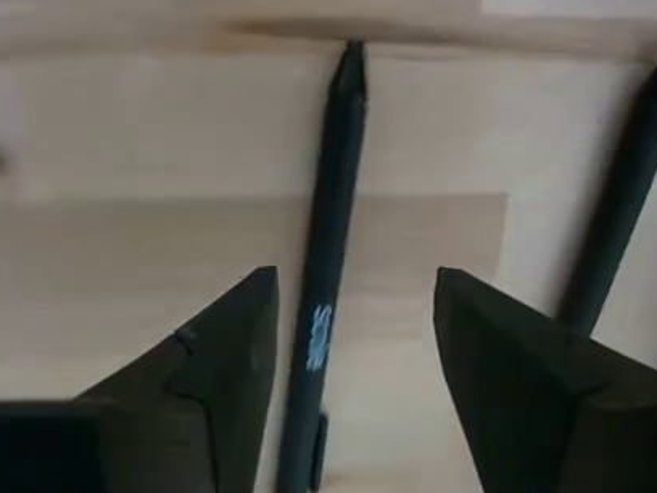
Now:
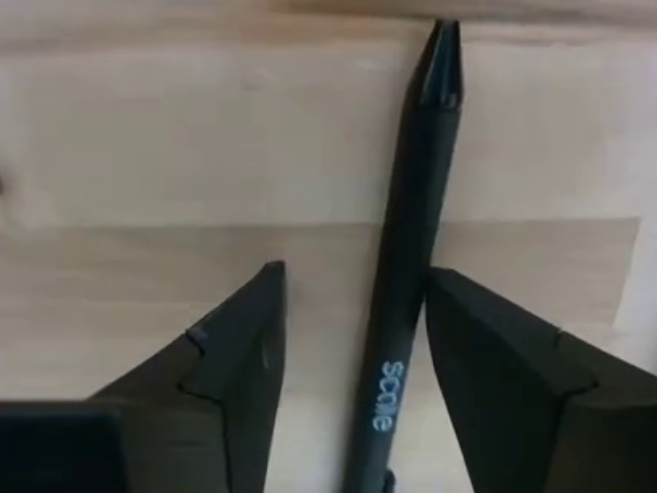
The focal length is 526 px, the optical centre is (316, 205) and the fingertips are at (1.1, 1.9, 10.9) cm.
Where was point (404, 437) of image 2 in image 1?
[334, 378]
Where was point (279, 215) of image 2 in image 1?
[226, 189]
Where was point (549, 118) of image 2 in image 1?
[434, 115]
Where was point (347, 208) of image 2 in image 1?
[280, 184]
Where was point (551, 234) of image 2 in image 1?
[442, 205]
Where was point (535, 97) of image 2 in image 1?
[423, 100]
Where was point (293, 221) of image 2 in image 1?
[238, 194]
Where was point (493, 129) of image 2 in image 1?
[393, 123]
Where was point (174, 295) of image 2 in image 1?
[142, 257]
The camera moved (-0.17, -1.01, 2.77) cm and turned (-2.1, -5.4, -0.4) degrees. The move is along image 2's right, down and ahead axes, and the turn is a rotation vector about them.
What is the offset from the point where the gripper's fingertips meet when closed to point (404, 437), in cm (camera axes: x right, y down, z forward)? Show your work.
Match in image 1: (334, 378)
Lens distortion: small
With the camera's turn undone = (334, 378) rotated by (2.1, 5.4, 0.4) degrees = (382, 358)
Disparity in y = 358 - 437 = -79 px
Pixels from centre = 358 - 205 = 153 px
Depth = (focal length * move down - pixels from centre * move ahead) / disparity = (526 * (-1.01) - 153 * 2.77) / (-79) = (-531.26 - 423.81) / (-79) = -955.07 / (-79) = 12.1 cm
Right of the camera = (x - centre x) * depth / focal length = (404 - 316) * 12.1 / 526 = 2.0 cm
Down from the camera = (y - centre y) * depth / focal length = (437 - 205) * 12.1 / 526 = 5.3 cm
From the fingertips = (right, down, depth) - fingertips = (2.0, 5.3, 12.1) - (1.1, 1.9, 10.9) = (0.9, 3.4, 1.2) cm
Between the fingers? no
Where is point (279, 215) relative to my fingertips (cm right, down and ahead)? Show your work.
Match in image 1: (226, 189)
Lens distortion: small
With the camera's turn undone = (226, 189) rotated by (2.1, 5.4, 0.4) degrees = (276, 170)
Disparity in y = 170 - 215 = -45 px
Pixels from centre = 170 - 205 = -35 px
Depth = (focal length * move down - pixels from centre * move ahead) / disparity = (526 * (-1.01) - (-35) * 2.77) / (-45) = (-531.26 - (-96.95)) / (-45) = -434.31 / (-45) = 9.7 cm
Right of the camera = (x - centre x) * depth / focal length = (279 - 316) * 9.7 / 526 = -0.7 cm
Down from the camera = (y - centre y) * depth / focal length = (215 - 205) * 9.7 / 526 = 0.2 cm
From the fingertips = (right, down, depth) - fingertips = (-0.7, 0.2, 9.7) - (1.1, 1.9, 10.9) = (-1.8, -1.7, -1.2) cm
Between the fingers? no
